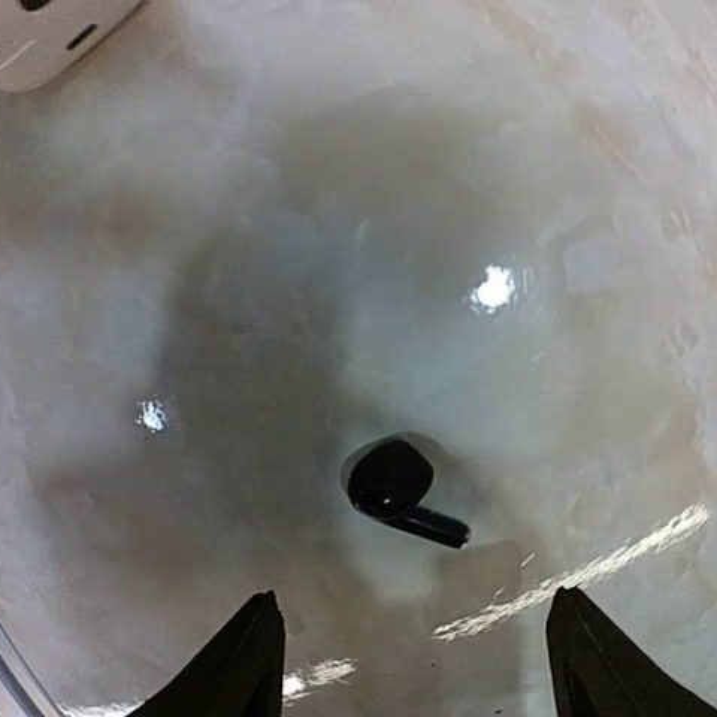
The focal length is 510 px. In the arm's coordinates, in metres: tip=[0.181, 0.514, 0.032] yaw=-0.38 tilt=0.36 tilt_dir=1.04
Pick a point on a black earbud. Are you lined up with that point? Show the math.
Black earbud: at (386, 484)
Spot straight below the gripper: (410, 569)
Offset right in the image ≈ -0.006 m
Offset up in the image ≈ 0.025 m
Image right, in the arm's axes = (cos(yaw), sin(yaw)) = (cos(-0.38), sin(-0.38)) = (0.929, -0.371)
Image up, in the arm's axes = (-sin(yaw), cos(yaw)) = (0.371, 0.929)
Move = offset right * image right + offset up * image up = -0.006 * (0.929, -0.371) + 0.025 * (0.371, 0.929) = (0.004, 0.025) m
Goal = tip + move = (0.181, 0.514) + (0.004, 0.025) = (0.185, 0.539) m
Distance to move = sqrt(0.004^2 + 0.025^2) = 0.025 m
Lined up (within 0.02 m)? 0.025 >= 0.02, so no
